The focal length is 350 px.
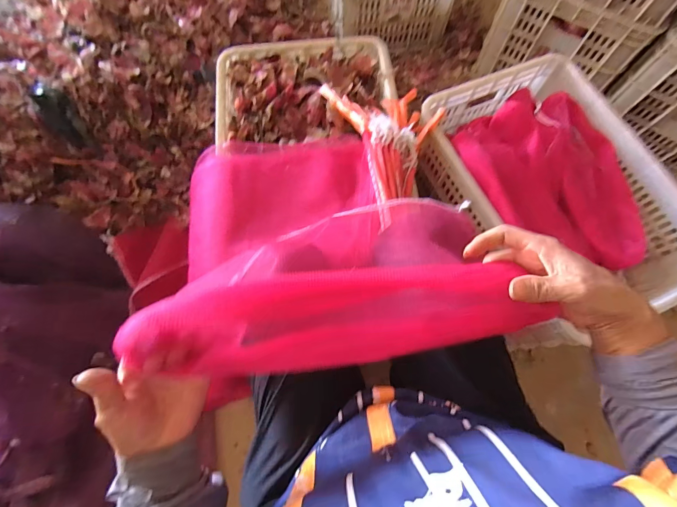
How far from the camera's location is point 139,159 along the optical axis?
30.50 inches

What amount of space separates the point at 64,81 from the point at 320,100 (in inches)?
21.40

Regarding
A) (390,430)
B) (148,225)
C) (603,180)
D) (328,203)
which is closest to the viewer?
(390,430)

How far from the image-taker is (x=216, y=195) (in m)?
0.62

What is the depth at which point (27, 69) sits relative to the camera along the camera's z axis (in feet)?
2.47

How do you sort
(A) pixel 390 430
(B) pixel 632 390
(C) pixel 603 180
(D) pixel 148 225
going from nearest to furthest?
1. (B) pixel 632 390
2. (A) pixel 390 430
3. (C) pixel 603 180
4. (D) pixel 148 225

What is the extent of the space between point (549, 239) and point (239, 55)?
731 mm

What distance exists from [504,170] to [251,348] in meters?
0.53

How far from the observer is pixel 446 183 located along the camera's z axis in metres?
0.71

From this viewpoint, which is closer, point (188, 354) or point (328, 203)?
point (188, 354)

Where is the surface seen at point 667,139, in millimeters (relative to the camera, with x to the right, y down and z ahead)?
(864, -299, 907)

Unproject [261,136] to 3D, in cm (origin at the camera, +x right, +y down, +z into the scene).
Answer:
(-15.5, -23.6, 69.6)

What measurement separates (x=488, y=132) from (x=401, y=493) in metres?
0.65

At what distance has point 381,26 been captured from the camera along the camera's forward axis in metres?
1.06

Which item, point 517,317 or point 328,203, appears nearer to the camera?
point 517,317

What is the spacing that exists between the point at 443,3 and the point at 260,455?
1193 mm

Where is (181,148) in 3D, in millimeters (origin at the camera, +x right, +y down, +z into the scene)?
(-370, -247, 814)

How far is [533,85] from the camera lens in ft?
2.61

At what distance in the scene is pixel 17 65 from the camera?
752 millimetres

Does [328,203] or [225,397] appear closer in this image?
[328,203]

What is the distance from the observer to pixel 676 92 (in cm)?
82.1

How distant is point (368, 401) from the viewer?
0.42 m

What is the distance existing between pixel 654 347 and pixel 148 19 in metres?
1.14
